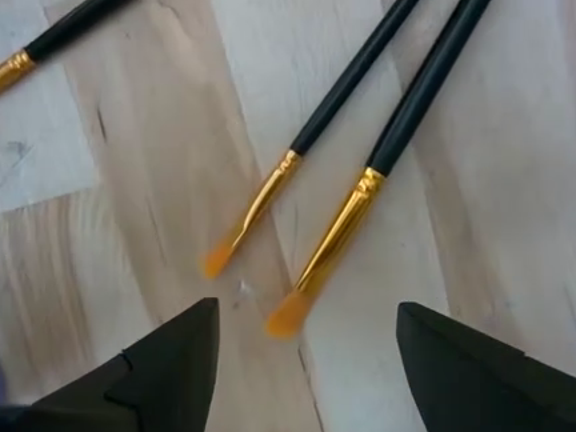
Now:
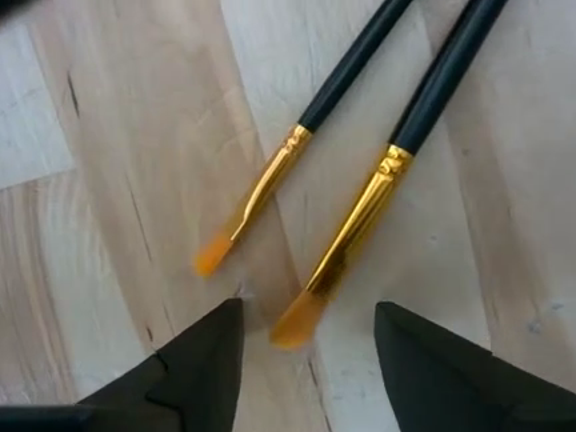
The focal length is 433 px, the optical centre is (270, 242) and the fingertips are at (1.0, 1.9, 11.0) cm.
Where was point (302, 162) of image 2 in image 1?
[293, 180]
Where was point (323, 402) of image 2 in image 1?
[311, 385]
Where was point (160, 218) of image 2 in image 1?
[172, 227]
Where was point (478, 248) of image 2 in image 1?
[442, 254]
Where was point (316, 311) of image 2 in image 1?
[305, 307]
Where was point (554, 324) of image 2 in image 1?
[508, 321]
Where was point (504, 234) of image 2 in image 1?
[464, 242]
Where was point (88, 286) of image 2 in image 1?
[111, 284]
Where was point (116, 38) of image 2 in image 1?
[138, 76]
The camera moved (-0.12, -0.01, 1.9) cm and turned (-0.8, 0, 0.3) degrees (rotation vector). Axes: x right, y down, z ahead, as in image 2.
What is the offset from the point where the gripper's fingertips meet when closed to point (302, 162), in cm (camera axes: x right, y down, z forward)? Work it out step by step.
Same point in image 1: (293, 180)
Lens distortion: small
Corrected for the turn = (293, 180) rotated by (0.8, 0, -0.3) degrees = (293, 174)
Parallax in y = 174 - 162 = 12 px
Pixels from centre = 174 - 242 = -68 px
Depth = (focal length * move down - pixels from centre * move ahead) / parallax = (433 * (-0.01) - (-68) * 1.9) / 12 = (-4.33 - (-129.2)) / 12 = 124.87 / 12 = 10.4 cm
Right of the camera = (x - centre x) * depth / focal length = (302 - 270) * 10.4 / 433 = 0.8 cm
Down from the camera = (y - centre y) * depth / focal length = (162 - 242) * 10.4 / 433 = -1.9 cm
Offset = (right, down, depth) - fingertips = (0.8, -1.9, 10.4) - (1.0, 1.9, 11.0) = (-0.2, -3.8, -0.6) cm
Between the fingers? no
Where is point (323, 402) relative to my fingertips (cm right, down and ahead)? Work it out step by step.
Same point in image 1: (311, 385)
Lens distortion: small
Corrected for the turn = (311, 385) rotated by (0.8, 0, -0.3) degrees = (312, 378)
Parallax in y = 378 - 402 = -24 px
Pixels from centre = 378 - 242 = 136 px
Depth = (focal length * move down - pixels from centre * move ahead) / parallax = (433 * (-0.01) - 136 * 1.9) / (-24) = (-4.33 - 258.4) / (-24) = -262.73 / (-24) = 10.9 cm
Right of the camera = (x - centre x) * depth / focal length = (323 - 270) * 10.9 / 433 = 1.3 cm
Down from the camera = (y - centre y) * depth / focal length = (402 - 242) * 10.9 / 433 = 4.0 cm
Offset = (right, down, depth) - fingertips = (1.3, 4.0, 10.9) - (1.0, 1.9, 11.0) = (0.3, 2.1, -0.1) cm
Between the fingers? no
